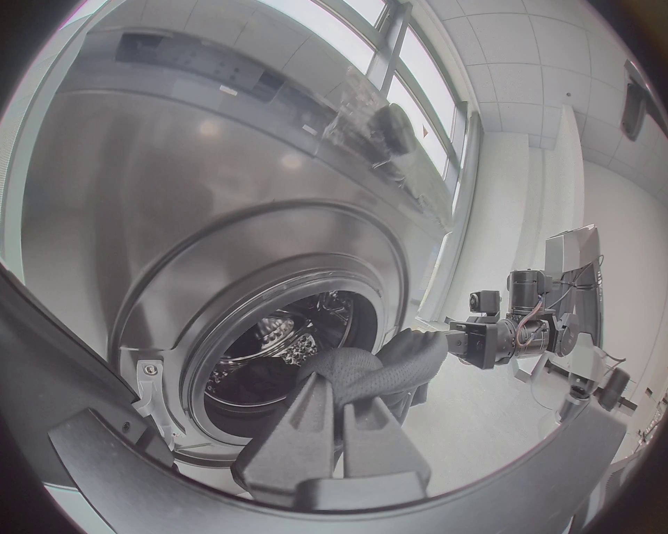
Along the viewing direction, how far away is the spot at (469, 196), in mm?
The camera is 1753 mm from the spot at (469, 196).
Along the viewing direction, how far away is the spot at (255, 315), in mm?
The camera is 149 mm from the spot at (255, 315).
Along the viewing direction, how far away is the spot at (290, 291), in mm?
The camera is 166 mm from the spot at (290, 291).
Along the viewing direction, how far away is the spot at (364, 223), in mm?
The camera is 202 mm from the spot at (364, 223).
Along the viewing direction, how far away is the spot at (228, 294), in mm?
The camera is 132 mm from the spot at (228, 294).
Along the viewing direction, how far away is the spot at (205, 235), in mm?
The camera is 106 mm from the spot at (205, 235).
